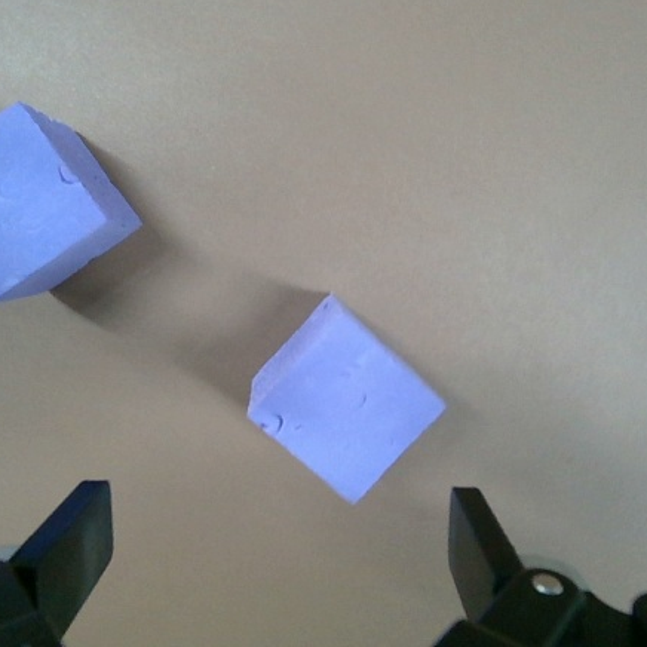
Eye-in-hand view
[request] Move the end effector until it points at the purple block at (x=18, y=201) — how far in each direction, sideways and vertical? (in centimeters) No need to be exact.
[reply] 11 cm left; 9 cm up
